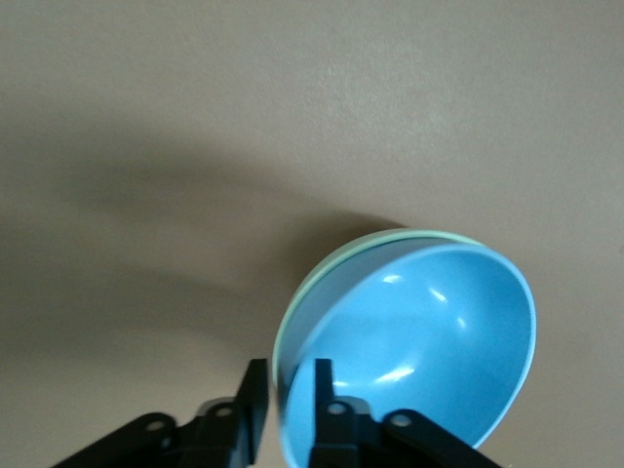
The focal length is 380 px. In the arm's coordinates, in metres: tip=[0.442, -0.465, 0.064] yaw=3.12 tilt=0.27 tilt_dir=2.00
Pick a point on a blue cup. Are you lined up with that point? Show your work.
Blue cup: at (421, 316)
Spot straight below the gripper: (291, 381)
Gap right in the image: about 0.080 m
Gap up in the image: about -0.006 m, ignoring height (the point only appears above the landing spot because of the viewpoint)
Image right, in the arm's axes = (cos(yaw), sin(yaw)) = (cos(3.12), sin(3.12)) = (-1.000, 0.022)
Image up, in the arm's axes = (-sin(yaw), cos(yaw)) = (-0.022, -1.000)
Move = gap right * image right + gap up * image up = 0.080 * (-1.000, 0.022) + (-0.006) * (-0.022, -1.000) = (-0.080, 0.008) m
Target = tip + move = (0.442, -0.465) + (-0.080, 0.008) = (0.362, -0.457) m
Length of the move = sqrt((-0.080)^2 + 0.008^2) = 0.080 m
Lined up (within 0.02 m)? 0.080 >= 0.02, so no
